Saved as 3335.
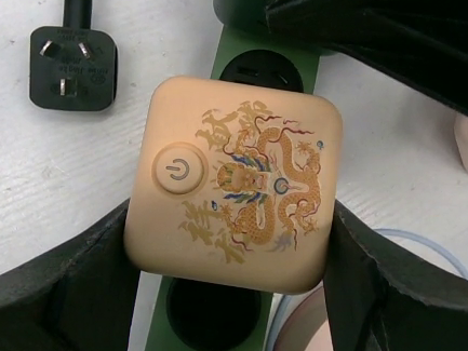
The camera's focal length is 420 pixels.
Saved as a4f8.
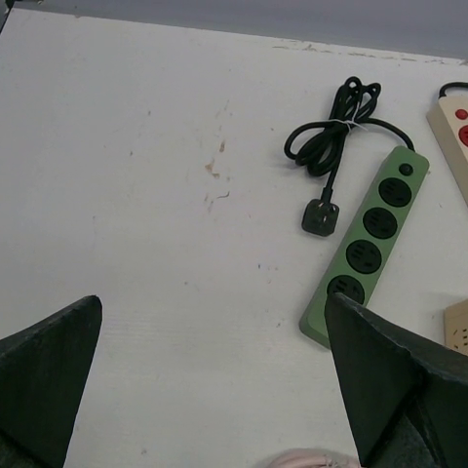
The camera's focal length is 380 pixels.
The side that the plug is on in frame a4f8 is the right.
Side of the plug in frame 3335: left.
